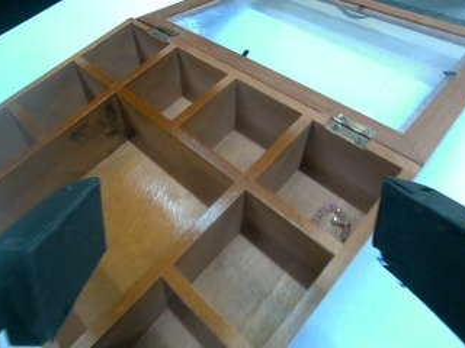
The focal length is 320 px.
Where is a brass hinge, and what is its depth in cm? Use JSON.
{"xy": [356, 134], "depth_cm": 18.4}
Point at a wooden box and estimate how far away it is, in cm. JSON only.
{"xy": [228, 234], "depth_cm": 19.5}
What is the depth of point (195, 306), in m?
0.145
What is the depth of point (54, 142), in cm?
22.0
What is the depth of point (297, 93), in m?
0.209
